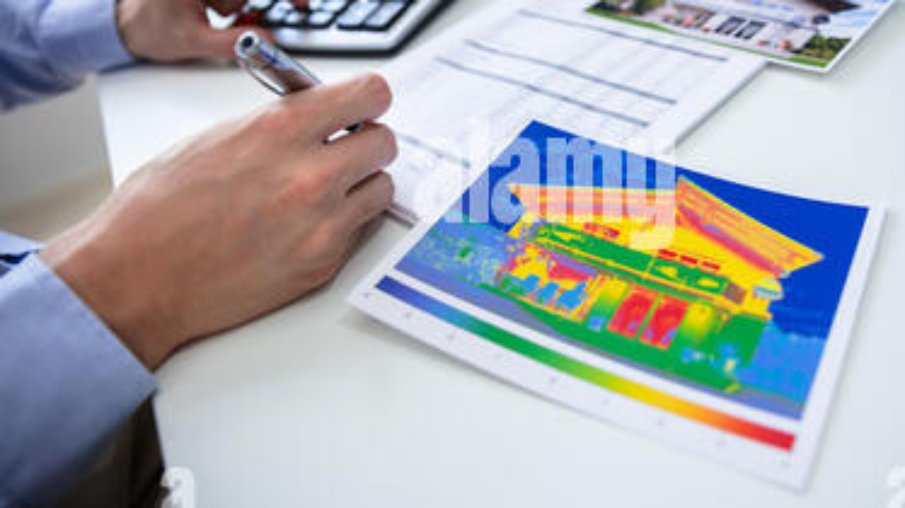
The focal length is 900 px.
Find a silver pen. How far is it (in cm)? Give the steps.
Location: (274, 66)
Edge pixels: (235, 42), (356, 124)
Span in pixels = sqrt((356 - 235)^2 + (124 - 42)^2) = 146 px
Physical span ≈ 7.0 cm
Depth = focal length * physical span / span in pixels = 900 * 7.0 / 146 = 43.2 cm
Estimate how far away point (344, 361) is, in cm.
39.1
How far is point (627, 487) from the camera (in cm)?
34.1
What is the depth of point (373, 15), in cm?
59.2
